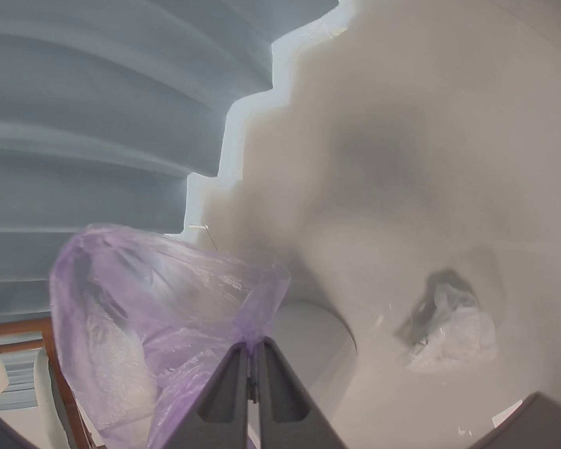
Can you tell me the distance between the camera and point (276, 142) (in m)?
0.378

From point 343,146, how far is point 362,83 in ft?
0.367

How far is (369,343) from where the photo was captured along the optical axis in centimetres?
27.2

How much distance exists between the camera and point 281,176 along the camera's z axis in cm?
37.2

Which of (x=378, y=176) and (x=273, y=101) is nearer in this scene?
(x=378, y=176)

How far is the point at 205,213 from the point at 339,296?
1.213ft

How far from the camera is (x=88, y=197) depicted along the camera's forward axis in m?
0.299

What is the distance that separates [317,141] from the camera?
0.333 metres

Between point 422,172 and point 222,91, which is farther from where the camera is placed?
point 222,91

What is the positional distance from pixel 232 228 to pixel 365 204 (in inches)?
10.92

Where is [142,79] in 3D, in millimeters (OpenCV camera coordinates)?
(-233, -263, 267)

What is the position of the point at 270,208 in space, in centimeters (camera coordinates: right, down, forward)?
(-1.9, -3.1, 38.6)

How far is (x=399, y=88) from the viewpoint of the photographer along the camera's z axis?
254 millimetres

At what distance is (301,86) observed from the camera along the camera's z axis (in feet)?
1.139

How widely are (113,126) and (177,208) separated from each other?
0.259 metres

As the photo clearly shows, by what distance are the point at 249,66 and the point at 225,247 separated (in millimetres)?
374

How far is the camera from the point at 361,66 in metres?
0.282

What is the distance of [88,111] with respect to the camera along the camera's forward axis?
206mm

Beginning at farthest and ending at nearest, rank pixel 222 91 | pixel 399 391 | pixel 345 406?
pixel 222 91
pixel 345 406
pixel 399 391

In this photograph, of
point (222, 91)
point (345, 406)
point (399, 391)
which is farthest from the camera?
point (222, 91)

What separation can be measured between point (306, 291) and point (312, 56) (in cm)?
43.8

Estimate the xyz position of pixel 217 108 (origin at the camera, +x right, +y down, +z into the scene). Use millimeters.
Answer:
(-132, -256, 401)

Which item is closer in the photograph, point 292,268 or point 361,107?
point 361,107
